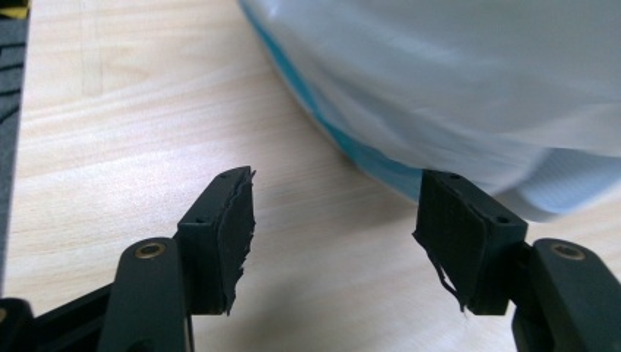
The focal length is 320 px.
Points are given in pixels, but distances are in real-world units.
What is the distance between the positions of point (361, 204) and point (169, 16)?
0.529ft

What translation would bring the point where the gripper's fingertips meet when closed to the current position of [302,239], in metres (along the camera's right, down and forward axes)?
(-0.013, 0.020, 0.024)

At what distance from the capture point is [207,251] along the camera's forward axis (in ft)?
0.234

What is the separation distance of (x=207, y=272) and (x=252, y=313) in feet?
0.192

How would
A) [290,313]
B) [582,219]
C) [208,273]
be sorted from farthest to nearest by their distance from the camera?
[582,219], [290,313], [208,273]

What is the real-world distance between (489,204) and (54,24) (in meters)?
0.236

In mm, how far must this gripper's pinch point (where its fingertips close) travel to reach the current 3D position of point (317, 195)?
35

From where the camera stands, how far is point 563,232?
0.151 m

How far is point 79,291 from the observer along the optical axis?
0.120 meters

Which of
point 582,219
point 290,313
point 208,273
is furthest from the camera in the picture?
point 582,219

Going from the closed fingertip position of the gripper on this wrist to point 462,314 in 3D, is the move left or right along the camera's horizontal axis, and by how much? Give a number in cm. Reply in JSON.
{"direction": "right", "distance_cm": 5.2}

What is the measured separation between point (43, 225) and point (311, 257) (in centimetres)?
11.1

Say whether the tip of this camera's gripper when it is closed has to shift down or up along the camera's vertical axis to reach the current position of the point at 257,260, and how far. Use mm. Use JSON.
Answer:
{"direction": "down", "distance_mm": 27}

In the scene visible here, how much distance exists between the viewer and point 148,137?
0.502 feet

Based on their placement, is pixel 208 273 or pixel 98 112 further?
pixel 98 112

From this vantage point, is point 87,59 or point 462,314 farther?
point 87,59

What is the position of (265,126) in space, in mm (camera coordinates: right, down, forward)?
(-23, -25, 163)

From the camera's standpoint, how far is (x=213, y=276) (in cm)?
7.3

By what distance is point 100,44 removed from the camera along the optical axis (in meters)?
0.177

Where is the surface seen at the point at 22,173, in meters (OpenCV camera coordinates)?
(-0.127, -0.001, 0.139)

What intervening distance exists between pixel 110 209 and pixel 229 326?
71 mm

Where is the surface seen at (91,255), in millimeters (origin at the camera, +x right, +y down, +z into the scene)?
(-88, 32, 126)

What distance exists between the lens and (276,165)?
0.153 meters

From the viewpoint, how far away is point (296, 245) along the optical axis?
136mm

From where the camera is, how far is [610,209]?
0.159m
